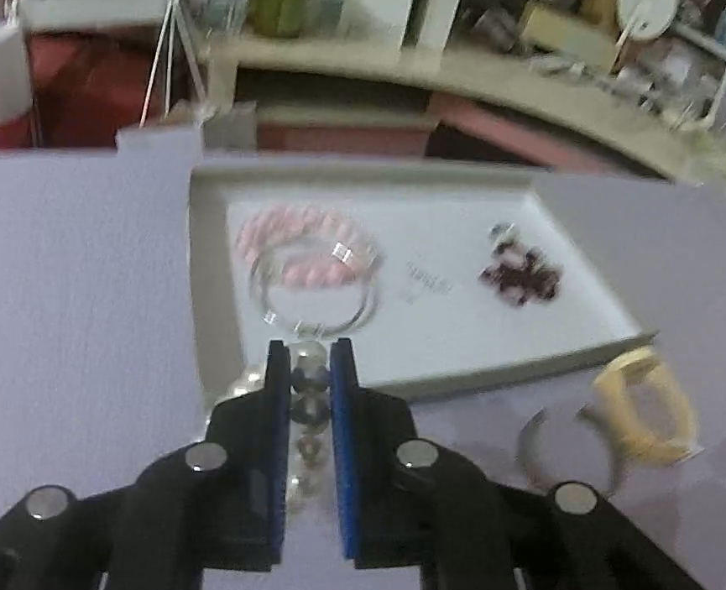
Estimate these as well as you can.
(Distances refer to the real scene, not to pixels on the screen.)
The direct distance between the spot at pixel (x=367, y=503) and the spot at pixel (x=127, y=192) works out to 34.6 centimetres.
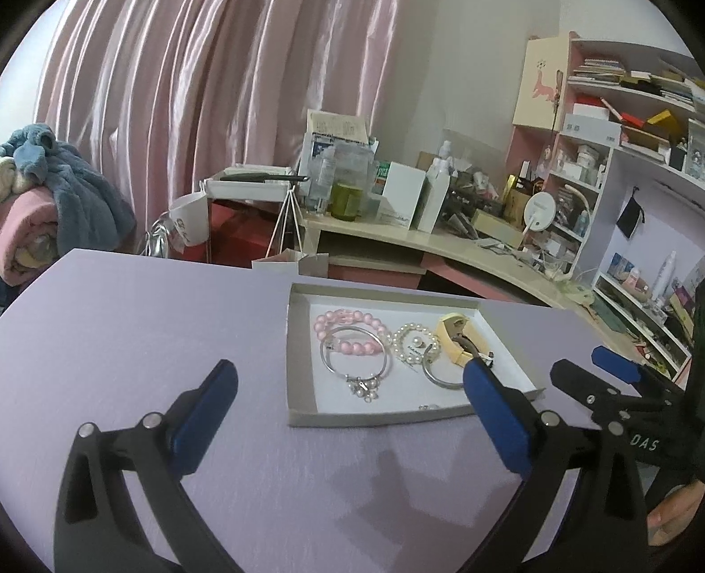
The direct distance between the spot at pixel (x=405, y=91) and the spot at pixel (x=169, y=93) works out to 88.8 centimetres.
